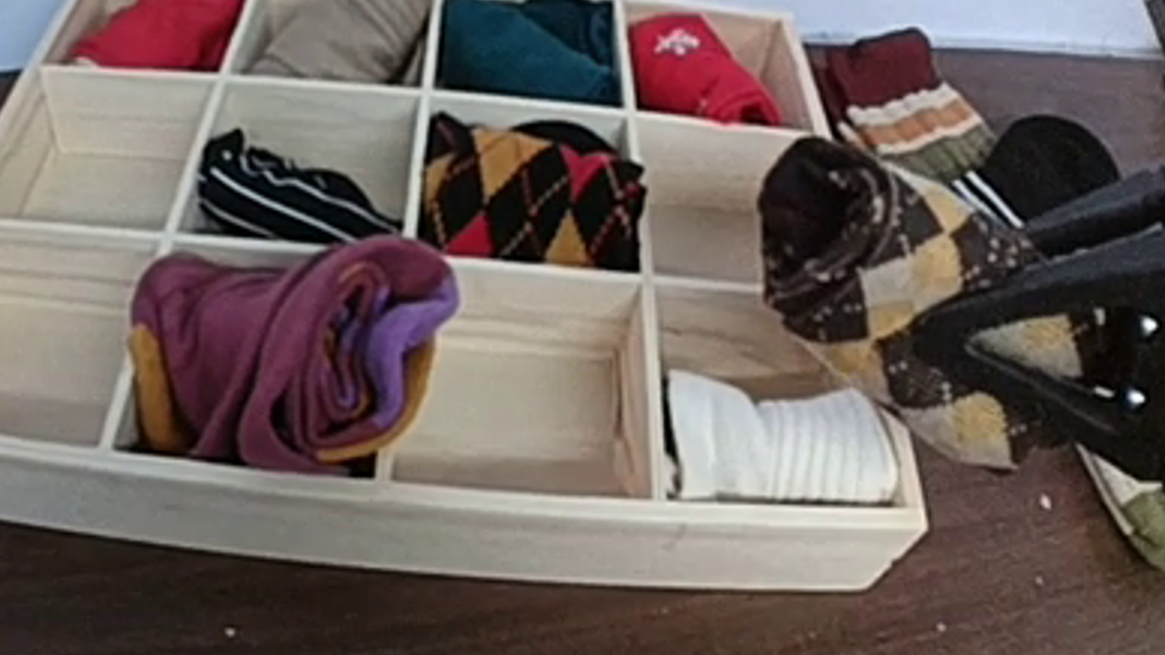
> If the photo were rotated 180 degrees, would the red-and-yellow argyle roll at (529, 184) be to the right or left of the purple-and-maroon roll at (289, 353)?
Left
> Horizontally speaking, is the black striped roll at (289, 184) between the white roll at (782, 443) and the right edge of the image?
No
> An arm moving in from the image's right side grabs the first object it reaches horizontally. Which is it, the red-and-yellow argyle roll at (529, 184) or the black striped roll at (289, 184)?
The red-and-yellow argyle roll
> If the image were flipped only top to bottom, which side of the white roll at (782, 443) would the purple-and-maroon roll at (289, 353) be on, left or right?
Left
